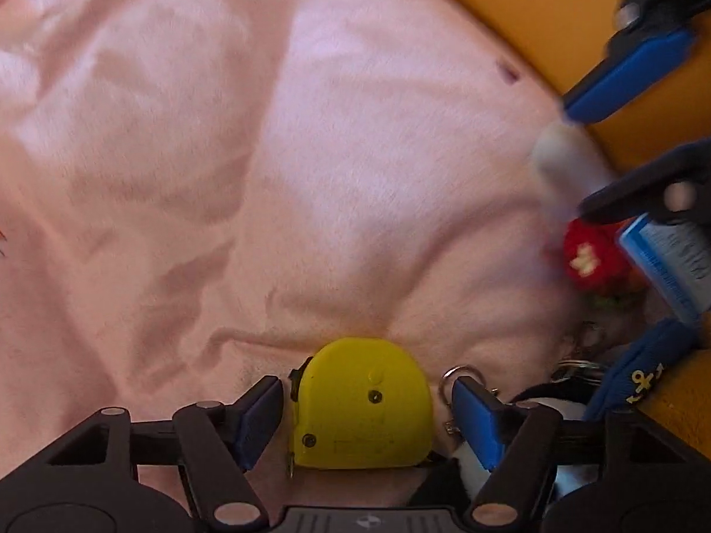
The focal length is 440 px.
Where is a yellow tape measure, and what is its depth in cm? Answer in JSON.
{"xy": [364, 410], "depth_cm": 13.9}
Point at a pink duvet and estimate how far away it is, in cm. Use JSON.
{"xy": [200, 137], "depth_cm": 16.7}
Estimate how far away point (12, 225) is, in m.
0.141
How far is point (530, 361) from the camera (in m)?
0.161
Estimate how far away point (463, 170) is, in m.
0.161
